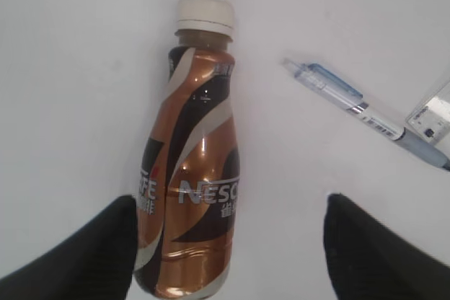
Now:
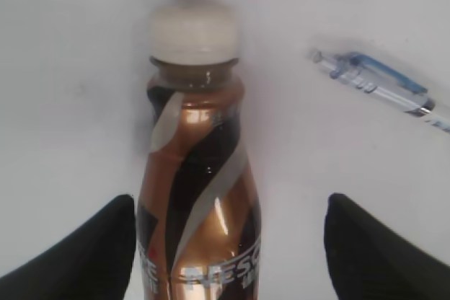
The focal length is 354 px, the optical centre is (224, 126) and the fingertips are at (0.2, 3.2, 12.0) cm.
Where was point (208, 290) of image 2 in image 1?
[194, 207]
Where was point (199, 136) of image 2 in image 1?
[202, 80]
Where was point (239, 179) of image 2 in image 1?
[225, 122]
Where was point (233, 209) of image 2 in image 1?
[219, 142]
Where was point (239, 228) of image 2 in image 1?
[222, 160]
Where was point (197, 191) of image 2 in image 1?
[195, 120]
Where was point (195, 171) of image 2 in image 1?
[196, 105]
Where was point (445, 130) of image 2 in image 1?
[377, 128]
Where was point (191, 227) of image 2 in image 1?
[188, 147]
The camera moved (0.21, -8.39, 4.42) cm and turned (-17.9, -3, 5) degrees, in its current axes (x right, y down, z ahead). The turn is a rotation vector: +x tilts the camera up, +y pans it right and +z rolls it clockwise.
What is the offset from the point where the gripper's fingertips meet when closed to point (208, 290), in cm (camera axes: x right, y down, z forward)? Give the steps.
Same point in image 1: (194, 207)
Lens distortion: small
Corrected for the turn = (194, 207) rotated by (17.9, 3, -5) degrees = (215, 96)
Parallax in y = 96 - 290 = -194 px
Pixels from centre = 96 - 126 = -30 px
Depth = (focal length * move down - pixels from centre * move ahead) / parallax = (354 * (-8.39) - (-30) * 4.42) / (-194) = (-2970.06 - (-132.6)) / (-194) = -2837.46 / (-194) = 14.6 cm
Right of the camera = (x - centre x) * depth / focal length = (208 - 224) * 14.6 / 354 = -0.7 cm
Down from the camera = (y - centre y) * depth / focal length = (290 - 126) * 14.6 / 354 = 6.8 cm
Offset = (right, down, depth) - fingertips = (-0.7, 6.8, 14.6) - (0.2, 3.2, 12.0) = (-0.9, 3.6, 2.6) cm
Between the fingers? no
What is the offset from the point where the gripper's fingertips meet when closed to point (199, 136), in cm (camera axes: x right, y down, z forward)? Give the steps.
Same point in image 1: (202, 80)
Lens distortion: small
Corrected for the turn = (202, 80) rotated by (17.9, 3, -5) degrees = (210, -39)
Parallax in y = -39 - 136 = -175 px
Pixels from centre = -39 - 126 = -165 px
Depth = (focal length * move down - pixels from centre * move ahead) / parallax = (354 * (-8.39) - (-165) * 4.42) / (-175) = (-2970.06 - (-729.3)) / (-175) = -2240.76 / (-175) = 12.8 cm
Right of the camera = (x - centre x) * depth / focal length = (199 - 224) * 12.8 / 354 = -0.9 cm
Down from the camera = (y - centre y) * depth / focal length = (136 - 126) * 12.8 / 354 = 0.4 cm
Offset = (right, down, depth) - fingertips = (-0.9, 0.4, 12.8) - (0.2, 3.2, 12.0) = (-1.1, -2.8, 0.8) cm
Between the fingers? no
